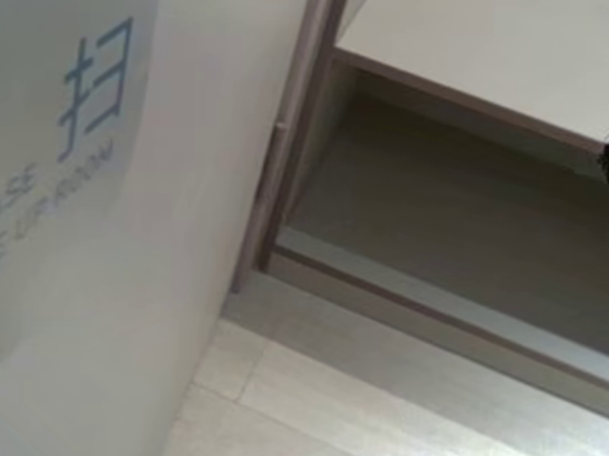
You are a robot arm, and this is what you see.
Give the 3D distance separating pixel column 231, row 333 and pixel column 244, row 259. About 0.12 metres, straight-line.
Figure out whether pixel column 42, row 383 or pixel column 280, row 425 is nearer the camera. Pixel column 42, row 383 is closest.
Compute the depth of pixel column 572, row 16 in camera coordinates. 1.41 metres, roughly.
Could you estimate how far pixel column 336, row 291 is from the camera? Maybe 1.41 metres.
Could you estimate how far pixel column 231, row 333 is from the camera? I'd estimate 1.32 metres.
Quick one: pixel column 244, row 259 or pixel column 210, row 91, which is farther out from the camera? Looks like pixel column 244, row 259.
